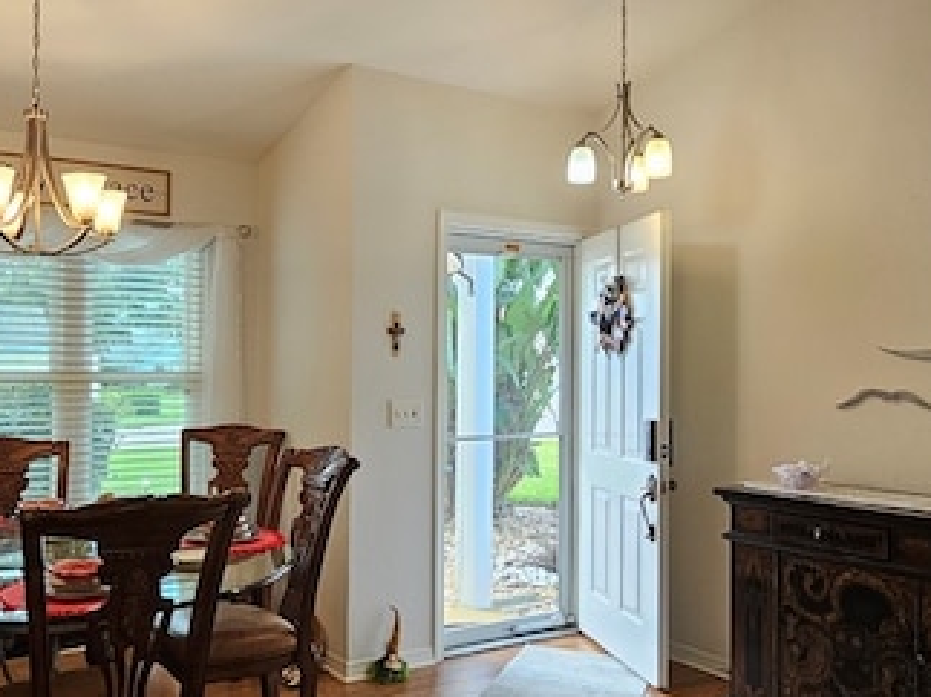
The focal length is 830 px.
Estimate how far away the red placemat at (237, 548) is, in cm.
274.8
